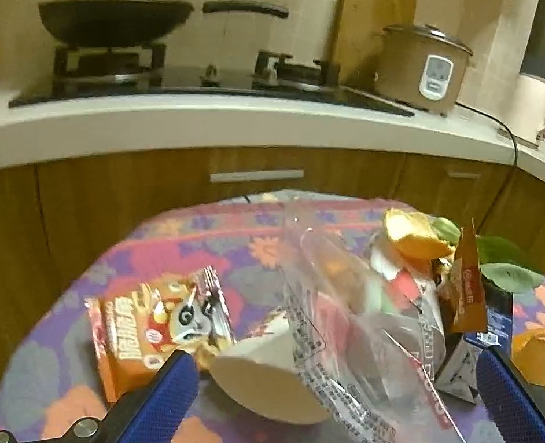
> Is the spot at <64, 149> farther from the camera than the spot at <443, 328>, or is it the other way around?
the spot at <64, 149>
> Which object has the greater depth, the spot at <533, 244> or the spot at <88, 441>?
the spot at <533, 244>
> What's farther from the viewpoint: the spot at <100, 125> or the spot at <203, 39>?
the spot at <203, 39>
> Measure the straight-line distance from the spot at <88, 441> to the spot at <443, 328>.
22.3 centimetres
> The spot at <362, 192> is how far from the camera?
61.9 centimetres
